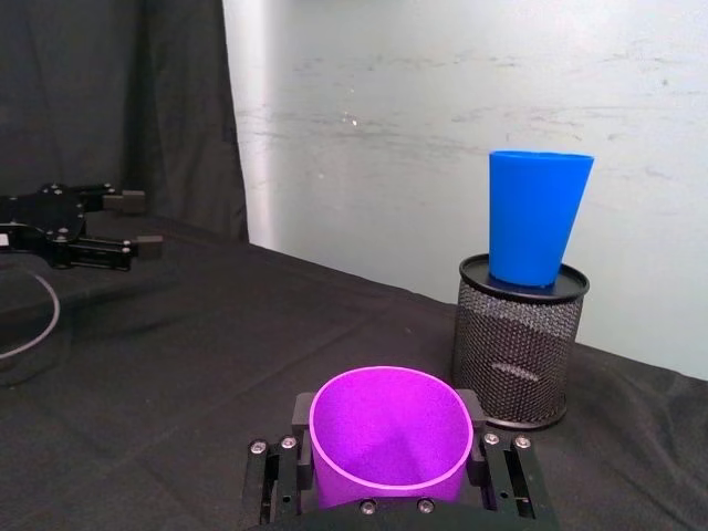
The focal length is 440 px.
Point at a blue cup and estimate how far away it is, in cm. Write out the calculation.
Pixel: (537, 188)
Edge pixels: (490, 217), (573, 221)
Apparent size = √((573 - 490)² + (221 - 217)²) = 83 px
Physical size ≈ 4.9 cm
Distance = focal length · physical size / apparent size = 440 · 4.9 / 83 = 26.0 cm
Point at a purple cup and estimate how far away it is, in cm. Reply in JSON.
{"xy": [389, 426], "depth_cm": 16.8}
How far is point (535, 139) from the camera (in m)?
0.66
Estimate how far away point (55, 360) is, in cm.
35.2
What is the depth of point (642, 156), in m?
0.58
